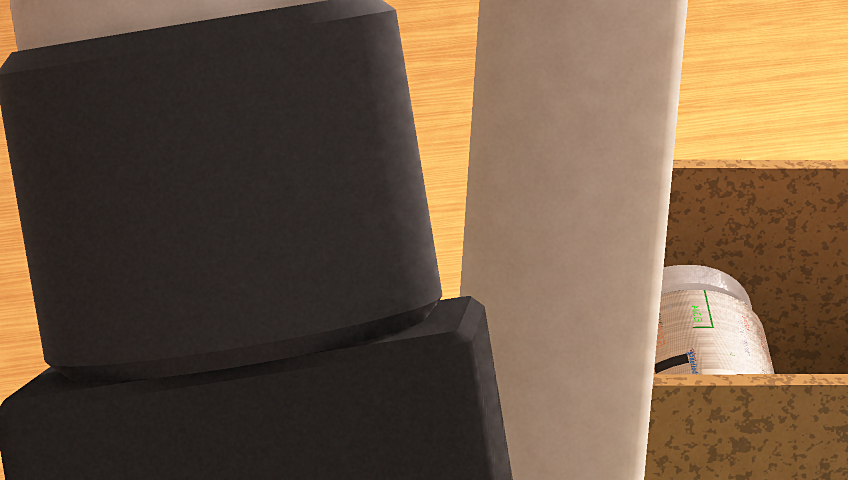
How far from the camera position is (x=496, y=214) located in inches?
32.20

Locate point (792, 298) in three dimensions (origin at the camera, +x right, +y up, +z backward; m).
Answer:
(0.159, -0.025, -1.384)

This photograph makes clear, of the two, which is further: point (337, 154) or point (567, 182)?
point (567, 182)

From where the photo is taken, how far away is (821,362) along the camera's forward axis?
1399mm

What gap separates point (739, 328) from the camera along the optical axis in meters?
1.299

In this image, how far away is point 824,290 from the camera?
138.4cm

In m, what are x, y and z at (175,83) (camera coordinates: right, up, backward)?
(-0.036, 0.022, -0.458)

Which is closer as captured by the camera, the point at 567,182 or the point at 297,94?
the point at 297,94

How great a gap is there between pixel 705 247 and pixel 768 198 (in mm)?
34

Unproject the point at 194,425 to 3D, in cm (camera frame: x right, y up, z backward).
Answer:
(-3.3, -2.7, -46.6)

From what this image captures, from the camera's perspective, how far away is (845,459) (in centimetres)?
119.7

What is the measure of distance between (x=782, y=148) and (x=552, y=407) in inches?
107.86

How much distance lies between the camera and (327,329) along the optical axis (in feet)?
1.522

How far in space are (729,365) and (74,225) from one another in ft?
2.723

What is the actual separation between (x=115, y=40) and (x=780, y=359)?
0.960 meters

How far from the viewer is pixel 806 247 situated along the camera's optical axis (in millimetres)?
1374

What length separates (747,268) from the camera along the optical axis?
1.375m

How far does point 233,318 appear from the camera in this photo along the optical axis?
461 mm

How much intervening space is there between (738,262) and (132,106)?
3.056 feet

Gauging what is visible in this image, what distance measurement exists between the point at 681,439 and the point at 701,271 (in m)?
0.149
